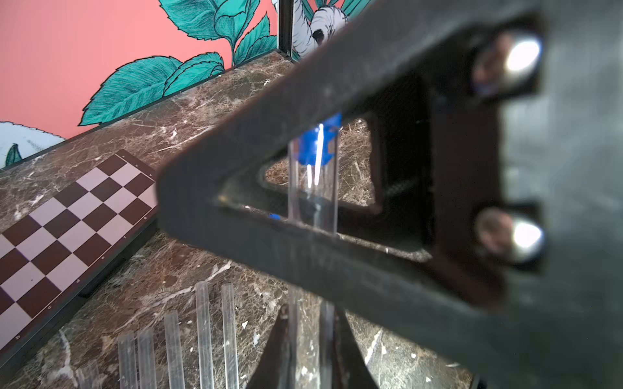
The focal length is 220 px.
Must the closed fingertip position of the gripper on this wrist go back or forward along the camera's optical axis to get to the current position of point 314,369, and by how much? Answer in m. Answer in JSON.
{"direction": "back", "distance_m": 0.032}

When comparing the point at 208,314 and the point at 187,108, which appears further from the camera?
the point at 187,108

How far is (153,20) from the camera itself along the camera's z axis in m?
0.433

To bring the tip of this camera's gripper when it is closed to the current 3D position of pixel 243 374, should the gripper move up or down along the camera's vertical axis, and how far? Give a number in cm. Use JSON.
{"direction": "down", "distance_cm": 16.0}

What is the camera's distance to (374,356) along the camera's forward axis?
0.287m

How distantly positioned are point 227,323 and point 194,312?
1.83 inches

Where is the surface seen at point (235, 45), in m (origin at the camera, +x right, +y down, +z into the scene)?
(-0.191, -0.363, 0.591)

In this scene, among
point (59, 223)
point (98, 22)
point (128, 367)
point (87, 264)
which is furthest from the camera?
point (98, 22)

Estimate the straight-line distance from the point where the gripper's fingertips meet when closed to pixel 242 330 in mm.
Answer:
241

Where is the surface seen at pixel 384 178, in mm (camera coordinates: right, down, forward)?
(29, -4, 82)

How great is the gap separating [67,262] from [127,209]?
3.33 inches

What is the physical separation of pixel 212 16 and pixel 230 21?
0.166 feet

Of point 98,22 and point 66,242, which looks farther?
point 98,22

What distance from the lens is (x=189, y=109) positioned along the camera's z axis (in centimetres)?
48.2

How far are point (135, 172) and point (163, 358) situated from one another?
0.257m

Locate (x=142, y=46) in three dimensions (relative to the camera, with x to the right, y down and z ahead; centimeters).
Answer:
(-33.2, -27.0, 44.3)

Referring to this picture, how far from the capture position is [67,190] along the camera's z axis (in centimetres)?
32.6

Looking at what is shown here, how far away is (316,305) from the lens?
0.075 metres

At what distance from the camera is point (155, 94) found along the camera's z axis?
0.511 meters

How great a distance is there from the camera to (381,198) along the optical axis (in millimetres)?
85

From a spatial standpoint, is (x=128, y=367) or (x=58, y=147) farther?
(x=58, y=147)

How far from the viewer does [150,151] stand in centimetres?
41.4

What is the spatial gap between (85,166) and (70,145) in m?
0.063

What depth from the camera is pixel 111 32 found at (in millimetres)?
397

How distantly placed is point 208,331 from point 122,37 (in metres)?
0.510

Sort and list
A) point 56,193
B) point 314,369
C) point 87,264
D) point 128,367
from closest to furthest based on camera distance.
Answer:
point 314,369 → point 128,367 → point 87,264 → point 56,193

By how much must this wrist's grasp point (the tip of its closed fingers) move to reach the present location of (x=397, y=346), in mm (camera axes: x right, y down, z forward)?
(123, 151, 200)
